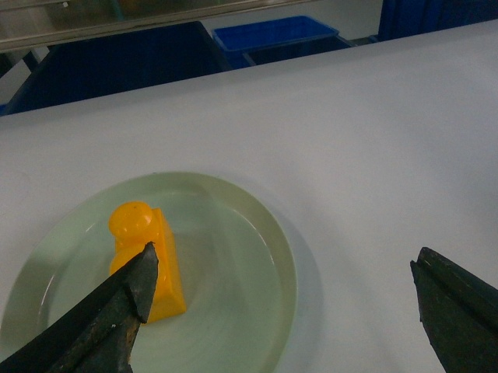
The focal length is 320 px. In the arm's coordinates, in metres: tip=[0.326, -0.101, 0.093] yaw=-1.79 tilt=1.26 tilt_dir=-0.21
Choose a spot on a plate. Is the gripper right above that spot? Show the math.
Plate: pixel (241, 257)
Going straight down, the gripper lands at: (280, 353)
Error right in the picture ~ -0.023 m
Error up in the picture ~ 0.068 m
Picture right, in the arm's axes = (cos(yaw), sin(yaw)) = (cos(-1.79), sin(-1.79)) = (-0.217, -0.976)
Picture up, in the arm's axes = (-sin(yaw), cos(yaw)) = (0.976, -0.217)
Move = error right * picture right + error up * picture up = -0.023 * (-0.217, -0.976) + 0.068 * (0.976, -0.217) = (0.071, 0.008) m
New position = tip + move = (0.326, -0.101) + (0.071, 0.008) = (0.397, -0.093) m
Length of the move = sqrt(0.071**2 + 0.008**2) = 0.071 m
Lined up (within 0.02 m)? 0.071 >= 0.02, so no
